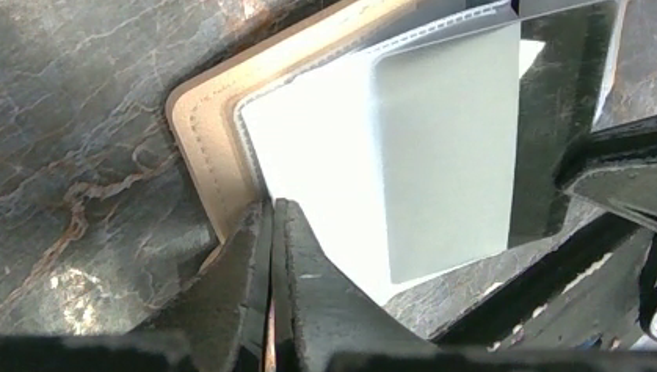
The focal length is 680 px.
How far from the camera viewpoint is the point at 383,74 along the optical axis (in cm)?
13.9

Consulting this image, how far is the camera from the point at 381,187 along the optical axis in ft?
0.53

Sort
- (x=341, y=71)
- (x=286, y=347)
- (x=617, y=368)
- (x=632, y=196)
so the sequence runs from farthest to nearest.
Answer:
(x=632, y=196) > (x=341, y=71) > (x=286, y=347) > (x=617, y=368)

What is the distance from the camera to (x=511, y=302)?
303 millimetres

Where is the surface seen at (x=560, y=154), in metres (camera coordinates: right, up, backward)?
(0.059, 0.008, -0.178)

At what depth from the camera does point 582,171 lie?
0.18 meters

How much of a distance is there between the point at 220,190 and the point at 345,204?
3.3cm

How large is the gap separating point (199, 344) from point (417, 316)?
6.55 inches

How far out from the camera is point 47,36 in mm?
102

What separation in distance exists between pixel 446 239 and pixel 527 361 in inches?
5.84

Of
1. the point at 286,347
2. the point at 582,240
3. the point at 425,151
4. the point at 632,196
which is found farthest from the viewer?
the point at 582,240

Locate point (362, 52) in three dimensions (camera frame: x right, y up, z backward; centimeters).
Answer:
(0.7, 2.7, -13.5)

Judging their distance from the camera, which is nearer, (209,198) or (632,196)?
(209,198)

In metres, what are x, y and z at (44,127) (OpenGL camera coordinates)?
(-0.047, 0.010, -0.109)

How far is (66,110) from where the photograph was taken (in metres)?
0.11

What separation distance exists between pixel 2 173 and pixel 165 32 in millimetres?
36

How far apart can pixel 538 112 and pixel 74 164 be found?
10.5 cm

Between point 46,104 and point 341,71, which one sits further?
point 341,71

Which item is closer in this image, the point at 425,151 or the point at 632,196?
the point at 425,151

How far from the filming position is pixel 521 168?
0.17m

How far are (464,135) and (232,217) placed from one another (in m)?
0.06

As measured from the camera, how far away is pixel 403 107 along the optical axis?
14.7cm

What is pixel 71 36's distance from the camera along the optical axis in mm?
105
